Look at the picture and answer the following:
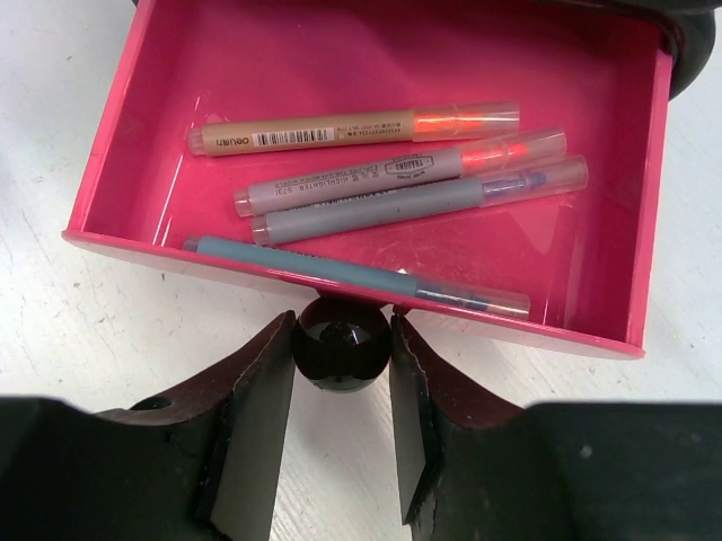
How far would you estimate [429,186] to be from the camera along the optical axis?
0.506 ft

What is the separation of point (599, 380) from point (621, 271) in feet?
0.35

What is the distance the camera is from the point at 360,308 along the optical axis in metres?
0.13

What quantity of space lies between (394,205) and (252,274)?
0.179 feet

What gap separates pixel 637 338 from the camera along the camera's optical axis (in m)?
0.13

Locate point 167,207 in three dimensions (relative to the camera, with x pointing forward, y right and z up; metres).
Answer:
(0.153, -0.068, 0.024)

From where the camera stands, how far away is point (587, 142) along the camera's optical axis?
0.520 feet

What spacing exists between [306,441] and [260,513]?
0.372ft

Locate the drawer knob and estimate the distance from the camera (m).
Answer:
[343, 342], 0.127 m

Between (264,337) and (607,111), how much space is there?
14.2 centimetres

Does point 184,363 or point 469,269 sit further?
point 184,363

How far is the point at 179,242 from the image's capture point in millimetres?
151

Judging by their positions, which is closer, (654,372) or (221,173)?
(221,173)

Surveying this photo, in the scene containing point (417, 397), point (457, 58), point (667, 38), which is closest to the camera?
point (417, 397)

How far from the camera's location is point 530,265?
152mm

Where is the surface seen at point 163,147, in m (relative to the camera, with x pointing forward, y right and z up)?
(0.153, -0.069, 0.045)

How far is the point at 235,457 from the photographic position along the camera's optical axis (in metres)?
0.07

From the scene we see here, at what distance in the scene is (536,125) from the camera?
16.2 cm
